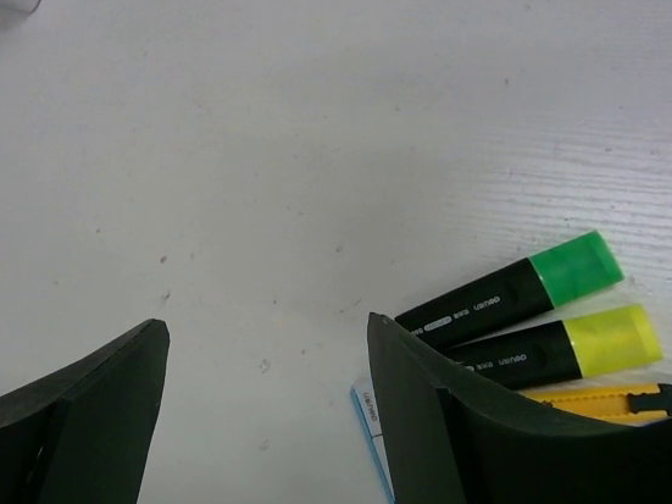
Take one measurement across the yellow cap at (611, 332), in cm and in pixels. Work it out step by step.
Real size ≈ 2.5 cm
Endpoints: (607, 312), (620, 369)
Size in pixels = √((620 − 607)² + (369 − 312)²) = 58 px
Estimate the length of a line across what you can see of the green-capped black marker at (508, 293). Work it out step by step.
Real size ≈ 2.5 cm
Endpoints: (499, 271), (519, 321)
Size in pixels = √((519 − 499)² + (321 − 271)²) = 54 px
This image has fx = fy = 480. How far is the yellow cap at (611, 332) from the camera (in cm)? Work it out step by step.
Distance = focal length × real size ÷ size in pixels = 480 × 2.5 ÷ 58 = 20.7 cm
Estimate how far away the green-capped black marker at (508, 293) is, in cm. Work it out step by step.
Distance = focal length × real size ÷ size in pixels = 480 × 2.5 ÷ 54 = 22.2 cm
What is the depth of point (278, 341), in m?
0.293
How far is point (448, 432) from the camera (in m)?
0.077
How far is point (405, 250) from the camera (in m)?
0.270
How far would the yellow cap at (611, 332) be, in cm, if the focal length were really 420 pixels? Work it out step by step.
Distance = focal length × real size ÷ size in pixels = 420 × 2.5 ÷ 58 = 18.1 cm
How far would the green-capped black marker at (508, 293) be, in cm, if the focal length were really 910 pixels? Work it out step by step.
Distance = focal length × real size ÷ size in pixels = 910 × 2.5 ÷ 54 = 42.1 cm
